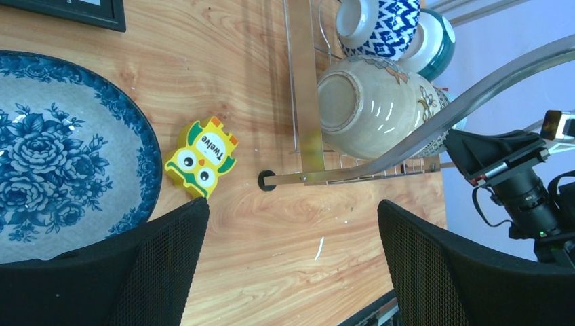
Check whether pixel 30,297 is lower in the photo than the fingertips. Yes.
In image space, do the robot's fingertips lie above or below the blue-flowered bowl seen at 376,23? Below.
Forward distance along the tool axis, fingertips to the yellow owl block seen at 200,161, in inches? 3.3 inches.
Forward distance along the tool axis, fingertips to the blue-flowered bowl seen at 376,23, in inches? 10.2 inches.
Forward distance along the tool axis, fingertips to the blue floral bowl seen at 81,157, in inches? 1.8 inches.
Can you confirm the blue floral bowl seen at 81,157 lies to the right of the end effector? No.
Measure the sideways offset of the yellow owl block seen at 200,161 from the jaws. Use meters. 0.081 meters left.
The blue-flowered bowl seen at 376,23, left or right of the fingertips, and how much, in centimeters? 9.2 centimeters right.
